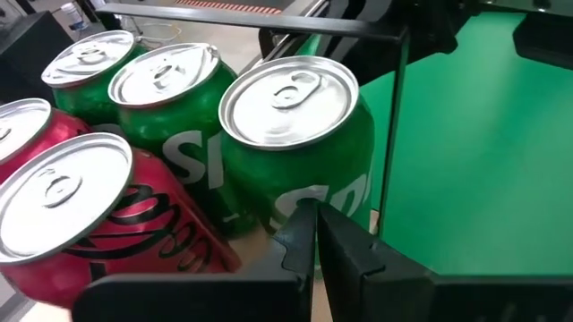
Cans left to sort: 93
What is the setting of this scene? The scene appears to be an indoor workspace with robotic or mechanical equipment and a bright green panel.
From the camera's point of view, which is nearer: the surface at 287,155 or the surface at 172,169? The surface at 287,155
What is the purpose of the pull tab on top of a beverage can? It is normally used to open the can so that the drink inside can be poured or consumed.
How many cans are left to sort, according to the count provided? 93 cans
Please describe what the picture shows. The picture shows red and green beverage cans grouped together in front of a dark gripper, with a thin metal frame and a bright green surface beside them.
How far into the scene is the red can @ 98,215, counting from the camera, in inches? Around 3.6 inches
